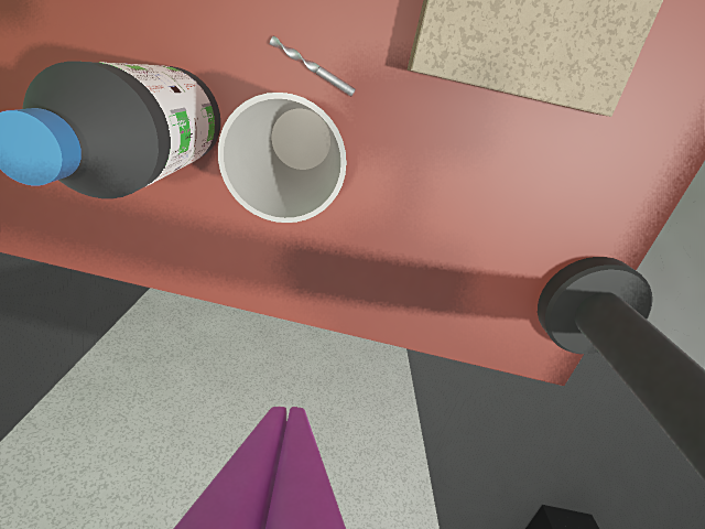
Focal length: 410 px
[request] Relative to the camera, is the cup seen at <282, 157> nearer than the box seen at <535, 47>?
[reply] No.
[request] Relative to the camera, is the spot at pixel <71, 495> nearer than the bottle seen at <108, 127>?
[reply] No.
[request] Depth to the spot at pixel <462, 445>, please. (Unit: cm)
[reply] 157.5 centimeters.
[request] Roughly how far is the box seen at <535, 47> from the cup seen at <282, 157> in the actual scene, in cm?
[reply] 18.8 centimeters.
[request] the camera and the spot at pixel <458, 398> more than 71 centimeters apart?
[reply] Yes.
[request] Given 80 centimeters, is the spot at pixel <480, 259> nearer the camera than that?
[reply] Yes.
